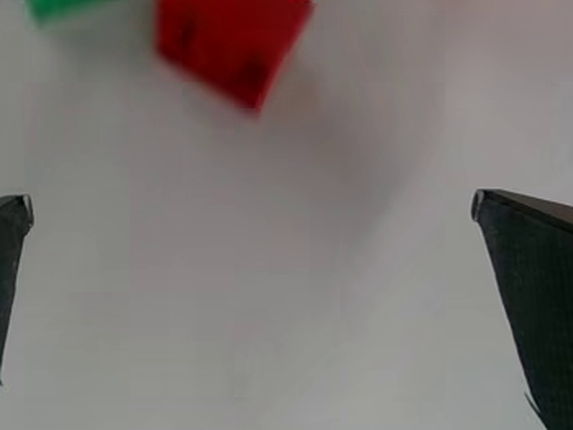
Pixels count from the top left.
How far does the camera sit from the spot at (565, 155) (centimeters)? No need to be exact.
About 18cm.
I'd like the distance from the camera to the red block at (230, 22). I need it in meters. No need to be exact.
About 0.14m.
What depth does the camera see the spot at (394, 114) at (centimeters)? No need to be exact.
About 17cm.
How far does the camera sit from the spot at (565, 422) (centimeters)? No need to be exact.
About 8cm.
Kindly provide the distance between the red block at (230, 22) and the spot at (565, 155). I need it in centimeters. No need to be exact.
About 10cm.
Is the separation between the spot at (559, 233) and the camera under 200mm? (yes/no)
Yes.
